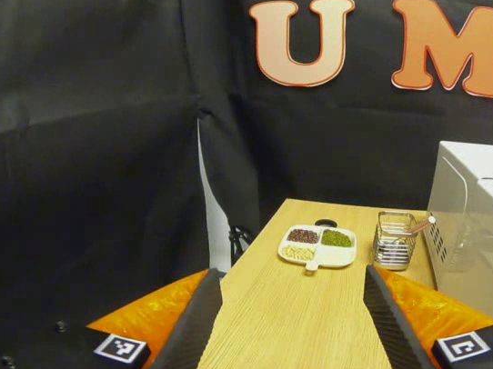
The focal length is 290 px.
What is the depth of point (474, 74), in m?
0.68
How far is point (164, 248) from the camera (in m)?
0.83
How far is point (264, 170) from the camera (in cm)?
107.0
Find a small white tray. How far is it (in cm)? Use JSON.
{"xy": [330, 255], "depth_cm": 54.0}
